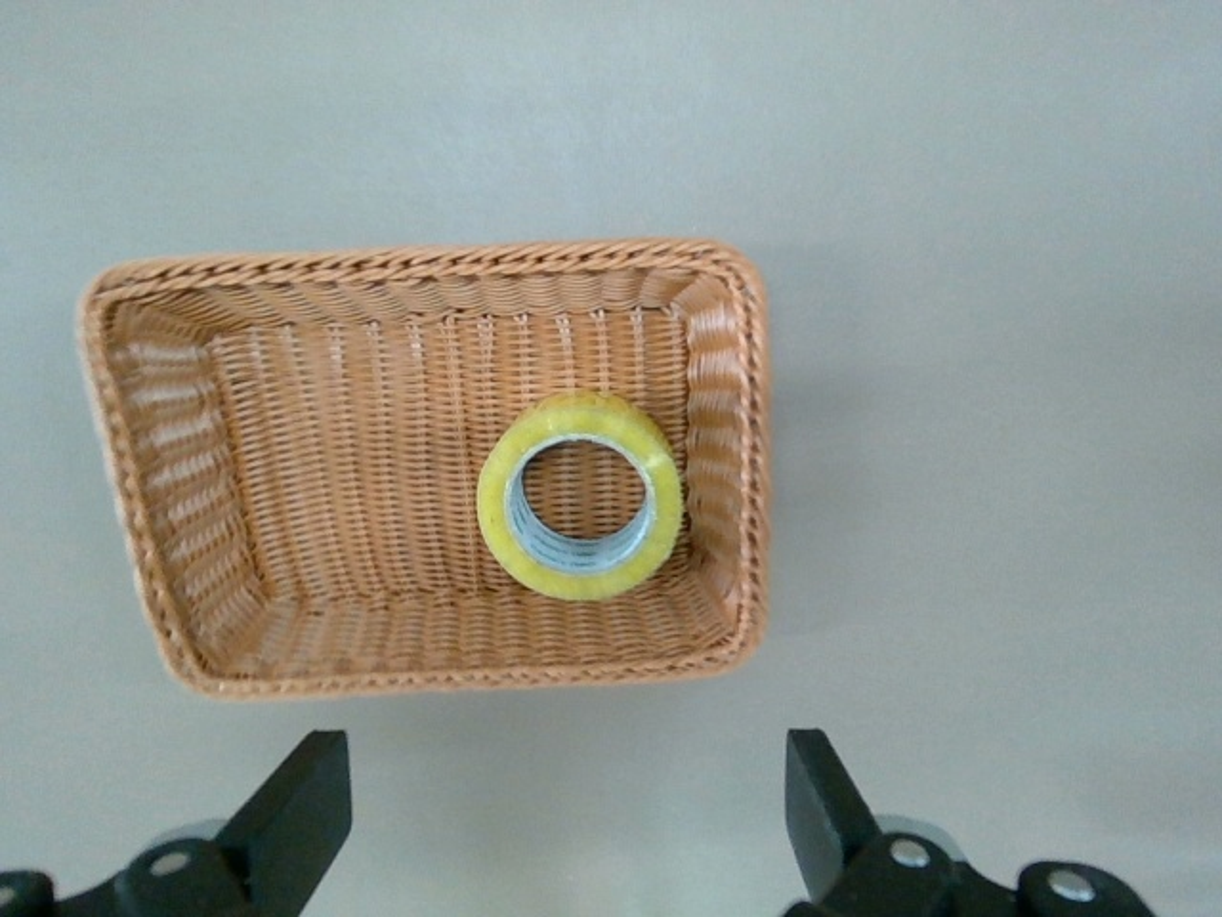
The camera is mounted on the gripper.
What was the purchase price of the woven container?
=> The price cannot be determined from the photo.
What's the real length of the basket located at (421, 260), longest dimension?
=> 34.3 centimeters or so.
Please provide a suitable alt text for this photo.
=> A roll of yellowish tape lies in a brown woven basket on a pale grey surface, with two dark gripper fingers in the foreground.
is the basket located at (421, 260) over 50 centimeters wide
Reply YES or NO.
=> NO
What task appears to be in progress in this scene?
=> The gripper appears to be engaged in a pick-and-place task, either about to pick something up or having just released it.
